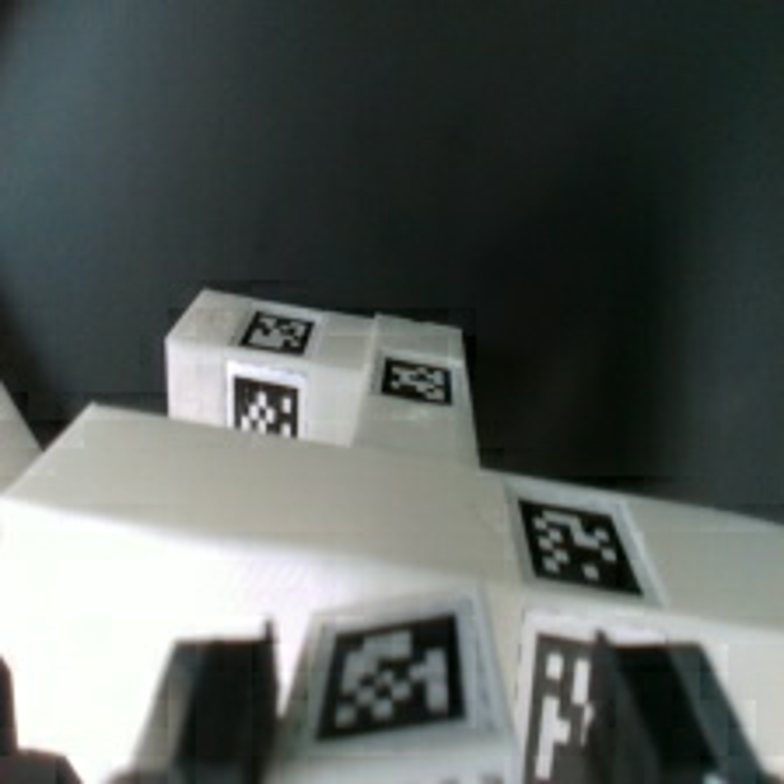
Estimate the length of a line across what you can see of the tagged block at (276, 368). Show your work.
Real size ≈ 5.6 cm
Endpoints: (168, 351), (361, 383)
Apparent size = √((361 - 168)² + (383 - 351)²) = 196 px
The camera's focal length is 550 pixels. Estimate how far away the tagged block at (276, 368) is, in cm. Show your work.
Depth = focal length · real size / apparent size = 550 · 5.6 / 196 = 15.7 cm
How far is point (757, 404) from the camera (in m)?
0.193
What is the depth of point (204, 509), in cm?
10.3
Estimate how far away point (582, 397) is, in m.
0.194
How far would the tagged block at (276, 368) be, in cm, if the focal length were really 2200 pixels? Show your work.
Depth = focal length · real size / apparent size = 2200 · 5.6 / 196 = 62.9 cm
